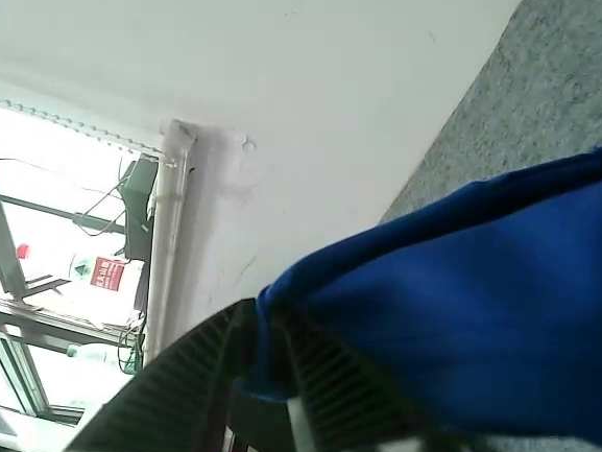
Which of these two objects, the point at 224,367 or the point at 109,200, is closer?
the point at 224,367

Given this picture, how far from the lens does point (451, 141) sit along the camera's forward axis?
0.45m

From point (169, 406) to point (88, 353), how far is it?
4.653ft

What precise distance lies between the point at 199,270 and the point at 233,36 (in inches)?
15.01

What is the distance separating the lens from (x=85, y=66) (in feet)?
1.61

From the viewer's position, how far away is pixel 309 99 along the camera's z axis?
0.48m

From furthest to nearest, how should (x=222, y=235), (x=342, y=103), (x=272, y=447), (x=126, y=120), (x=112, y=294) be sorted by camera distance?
(x=112, y=294)
(x=272, y=447)
(x=222, y=235)
(x=126, y=120)
(x=342, y=103)

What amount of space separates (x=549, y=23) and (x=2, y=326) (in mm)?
1599

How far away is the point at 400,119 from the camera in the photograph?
1.591ft

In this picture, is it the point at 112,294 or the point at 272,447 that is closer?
the point at 272,447

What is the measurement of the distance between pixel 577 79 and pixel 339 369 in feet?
0.93

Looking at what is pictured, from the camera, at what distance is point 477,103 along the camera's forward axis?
42.5cm

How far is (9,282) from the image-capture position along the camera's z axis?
1.30m

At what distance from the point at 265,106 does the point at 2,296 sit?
1.25 meters

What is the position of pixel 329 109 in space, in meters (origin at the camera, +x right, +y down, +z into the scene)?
(0.029, -0.121, 0.489)

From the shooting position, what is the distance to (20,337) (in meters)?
1.41

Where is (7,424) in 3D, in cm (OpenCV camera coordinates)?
(-130.9, 88.5, 206.0)

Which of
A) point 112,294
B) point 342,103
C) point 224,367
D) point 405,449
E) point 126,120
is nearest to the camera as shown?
point 405,449

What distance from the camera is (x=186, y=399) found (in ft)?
0.30

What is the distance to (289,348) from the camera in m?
0.11

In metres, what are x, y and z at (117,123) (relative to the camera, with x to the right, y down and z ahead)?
(-0.207, -0.115, 0.527)

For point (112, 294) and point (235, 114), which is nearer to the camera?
point (235, 114)

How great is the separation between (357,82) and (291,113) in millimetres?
77
